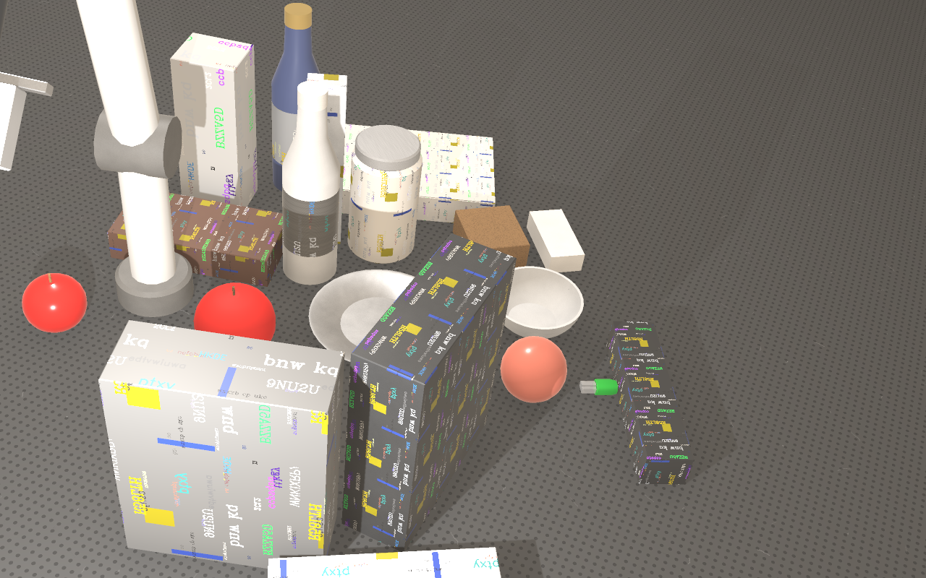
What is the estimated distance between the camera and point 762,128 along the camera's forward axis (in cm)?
151.5

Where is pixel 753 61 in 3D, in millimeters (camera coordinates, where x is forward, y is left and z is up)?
(1669, -464, 363)

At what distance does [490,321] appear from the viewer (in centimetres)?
88.9

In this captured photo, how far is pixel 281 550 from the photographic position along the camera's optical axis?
862 mm

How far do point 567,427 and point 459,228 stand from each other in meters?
0.298

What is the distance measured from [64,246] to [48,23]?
0.518m

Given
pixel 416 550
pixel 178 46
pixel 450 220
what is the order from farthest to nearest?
pixel 178 46 > pixel 450 220 > pixel 416 550

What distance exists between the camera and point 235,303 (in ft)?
3.331

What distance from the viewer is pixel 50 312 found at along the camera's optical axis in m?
1.023

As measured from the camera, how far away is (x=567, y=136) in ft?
4.729

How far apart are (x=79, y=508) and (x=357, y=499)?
24.3cm

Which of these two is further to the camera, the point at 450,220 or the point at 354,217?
the point at 450,220

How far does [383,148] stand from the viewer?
43.88 inches

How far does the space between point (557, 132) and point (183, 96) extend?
1.758 feet

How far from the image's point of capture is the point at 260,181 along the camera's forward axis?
1288 mm

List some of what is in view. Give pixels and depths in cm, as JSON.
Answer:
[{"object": "bowl", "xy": [542, 303], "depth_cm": 116.6}]

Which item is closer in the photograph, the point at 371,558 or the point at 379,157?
the point at 371,558

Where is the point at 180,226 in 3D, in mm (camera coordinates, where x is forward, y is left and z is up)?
(1148, 310, 69)
